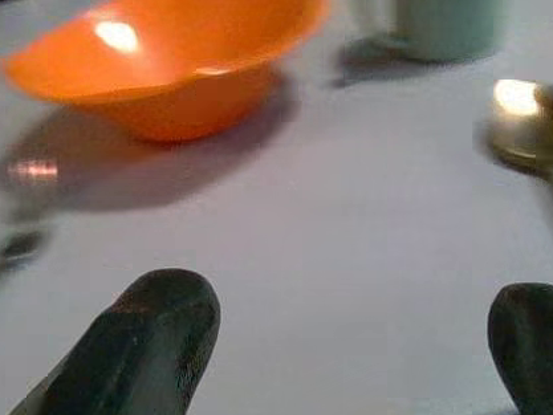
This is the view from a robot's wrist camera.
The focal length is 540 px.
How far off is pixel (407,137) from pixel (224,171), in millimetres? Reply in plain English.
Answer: About 105 mm.
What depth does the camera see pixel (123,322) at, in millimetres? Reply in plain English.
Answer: That's 75 mm.
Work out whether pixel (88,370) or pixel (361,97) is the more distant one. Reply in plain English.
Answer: Pixel (361,97), I'd say.
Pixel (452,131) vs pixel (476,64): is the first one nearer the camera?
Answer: Yes
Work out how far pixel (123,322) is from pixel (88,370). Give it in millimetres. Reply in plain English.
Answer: It comes to 10 mm.
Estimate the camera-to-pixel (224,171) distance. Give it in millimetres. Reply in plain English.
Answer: About 308 mm.
